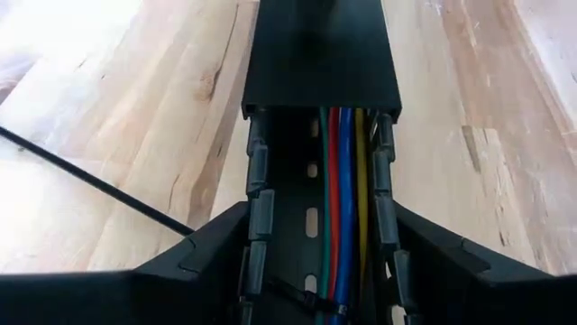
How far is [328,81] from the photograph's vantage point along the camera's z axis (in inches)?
3.58

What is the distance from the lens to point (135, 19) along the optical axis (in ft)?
0.697

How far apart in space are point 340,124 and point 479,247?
0.176 feet

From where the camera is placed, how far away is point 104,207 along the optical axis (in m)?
0.135

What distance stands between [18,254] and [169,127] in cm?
8.5

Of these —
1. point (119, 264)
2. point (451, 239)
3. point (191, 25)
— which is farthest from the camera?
point (191, 25)

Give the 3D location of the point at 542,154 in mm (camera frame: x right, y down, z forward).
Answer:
(127, -5, 146)

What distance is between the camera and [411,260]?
0.080 meters

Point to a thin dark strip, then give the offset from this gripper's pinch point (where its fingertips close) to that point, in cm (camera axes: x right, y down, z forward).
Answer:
[297,293], offset (-0.8, 2.0, -2.1)

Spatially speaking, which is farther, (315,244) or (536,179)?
(536,179)

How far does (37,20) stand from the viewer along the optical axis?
213 millimetres

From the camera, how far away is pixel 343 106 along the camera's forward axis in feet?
0.287

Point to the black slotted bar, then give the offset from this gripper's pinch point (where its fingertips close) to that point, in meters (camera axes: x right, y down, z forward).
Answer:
(293, 200), offset (-0.009, -0.007, -0.008)

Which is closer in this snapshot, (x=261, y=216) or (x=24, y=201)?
(x=261, y=216)

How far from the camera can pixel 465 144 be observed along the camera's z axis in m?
0.149

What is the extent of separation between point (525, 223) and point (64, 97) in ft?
0.823

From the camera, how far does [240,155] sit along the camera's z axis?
0.150 metres

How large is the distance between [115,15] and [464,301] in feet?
0.878

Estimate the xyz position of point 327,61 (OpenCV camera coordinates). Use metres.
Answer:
(0.012, -0.034, 0.095)
